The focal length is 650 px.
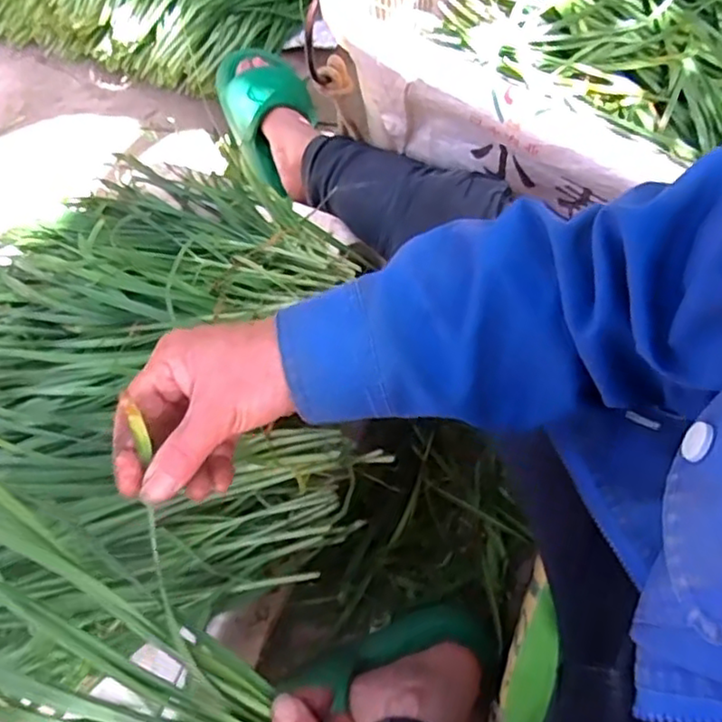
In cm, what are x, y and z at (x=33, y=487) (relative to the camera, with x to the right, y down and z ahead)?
(-24.2, 9.1, 51.1)

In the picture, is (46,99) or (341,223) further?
(46,99)

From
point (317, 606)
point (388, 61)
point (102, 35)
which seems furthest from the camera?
point (102, 35)

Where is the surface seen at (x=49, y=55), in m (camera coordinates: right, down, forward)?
(-0.495, -0.490, 1.026)

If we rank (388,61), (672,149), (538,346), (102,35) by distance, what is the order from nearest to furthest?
1. (538,346)
2. (388,61)
3. (672,149)
4. (102,35)

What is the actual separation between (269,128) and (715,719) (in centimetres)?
77.0

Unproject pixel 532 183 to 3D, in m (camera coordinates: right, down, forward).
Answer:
(0.157, -0.164, 0.577)

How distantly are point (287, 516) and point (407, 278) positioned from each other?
0.27m

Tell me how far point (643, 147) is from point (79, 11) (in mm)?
783

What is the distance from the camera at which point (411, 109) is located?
58.2 cm

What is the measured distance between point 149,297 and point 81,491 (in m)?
0.16

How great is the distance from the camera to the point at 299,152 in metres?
0.80

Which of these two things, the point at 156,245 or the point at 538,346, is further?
the point at 156,245

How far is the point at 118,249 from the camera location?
2.085ft

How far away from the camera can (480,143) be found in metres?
0.58

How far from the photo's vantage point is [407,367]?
0.35 meters

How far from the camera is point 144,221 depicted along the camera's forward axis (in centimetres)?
66.5

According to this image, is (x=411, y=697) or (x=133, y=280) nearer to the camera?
(x=133, y=280)

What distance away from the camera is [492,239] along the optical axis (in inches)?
14.07

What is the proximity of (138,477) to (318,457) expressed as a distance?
18.1 centimetres

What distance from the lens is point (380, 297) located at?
1.150ft

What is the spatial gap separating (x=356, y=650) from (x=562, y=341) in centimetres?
50.2

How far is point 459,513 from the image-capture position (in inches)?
28.84
